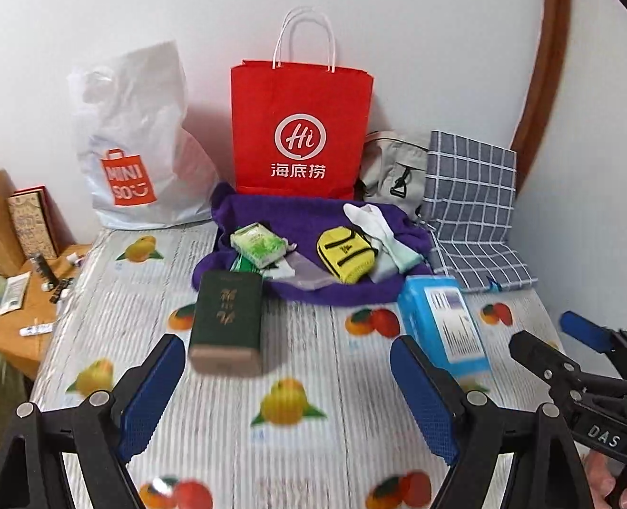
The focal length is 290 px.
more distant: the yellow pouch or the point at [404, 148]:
The point at [404, 148]
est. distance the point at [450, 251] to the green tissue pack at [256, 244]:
14.2 inches
